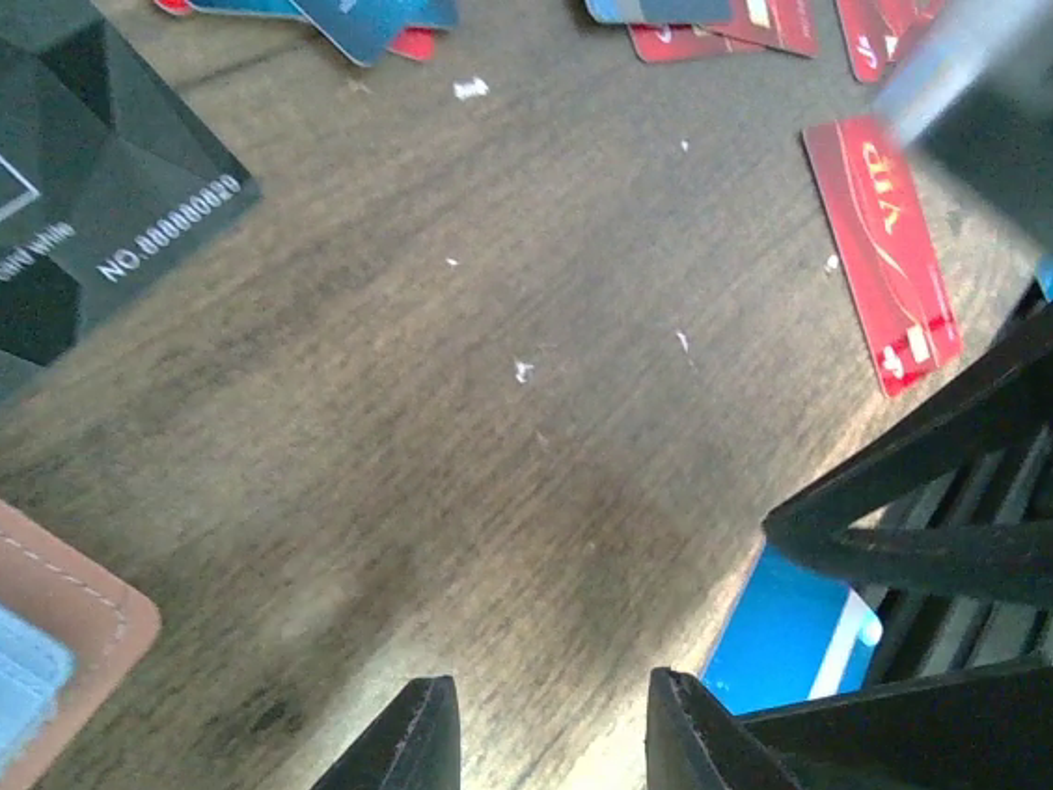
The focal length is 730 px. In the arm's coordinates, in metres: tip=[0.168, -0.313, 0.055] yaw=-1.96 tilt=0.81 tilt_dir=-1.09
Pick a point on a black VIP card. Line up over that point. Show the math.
Black VIP card: pixel (88, 181)
Where the gripper would land: (413, 676)
Gap right in the image: about -0.057 m
Gap up in the image: about 0.078 m
Image right, in the arm's axes = (cos(yaw), sin(yaw)) = (cos(-1.96), sin(-1.96)) = (-0.379, -0.925)
Image up, in the arm's axes = (-sin(yaw), cos(yaw)) = (0.925, -0.379)
Move = gap right * image right + gap up * image up = -0.057 * (-0.379, -0.925) + 0.078 * (0.925, -0.379) = (0.094, 0.023) m
New position = tip + move = (0.168, -0.313) + (0.094, 0.023) = (0.262, -0.290) m
Distance to move = sqrt(0.094^2 + 0.023^2) = 0.097 m
Lined up to begin with (within 0.02 m)? 0.097 >= 0.02, so no
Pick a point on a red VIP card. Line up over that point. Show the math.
Red VIP card: pixel (863, 176)
Where the gripper would land: (413, 676)
Gap right in the image: about 0.147 m
Gap up in the image: about 0.141 m
Image right, in the arm's axes = (cos(yaw), sin(yaw)) = (cos(-1.96), sin(-1.96)) = (-0.379, -0.925)
Image up, in the arm's axes = (-sin(yaw), cos(yaw)) = (0.925, -0.379)
Move = gap right * image right + gap up * image up = 0.147 * (-0.379, -0.925) + 0.141 * (0.925, -0.379) = (0.075, -0.189) m
New position = tip + move = (0.168, -0.313) + (0.075, -0.189) = (0.243, -0.502) m
Distance to move = sqrt(0.075^2 + (-0.189)^2) = 0.203 m
Lined up to begin with (within 0.02 m)? 0.203 >= 0.02, so no
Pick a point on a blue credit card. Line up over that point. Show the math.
Blue credit card: pixel (800, 638)
Where the gripper would land: (413, 676)
Gap right in the image: about 0.110 m
Gap up in the image: about 0.000 m
Image right, in the arm's axes = (cos(yaw), sin(yaw)) = (cos(-1.96), sin(-1.96)) = (-0.379, -0.925)
Image up, in the arm's axes = (-sin(yaw), cos(yaw)) = (0.925, -0.379)
Move = gap right * image right + gap up * image up = 0.110 * (-0.379, -0.925) + 0.000 * (0.925, -0.379) = (-0.042, -0.102) m
New position = tip + move = (0.168, -0.313) + (-0.042, -0.102) = (0.126, -0.415) m
Distance to move = sqrt((-0.042)^2 + (-0.102)^2) = 0.110 m
Lined up to begin with (within 0.02 m)? 0.110 >= 0.02, so no
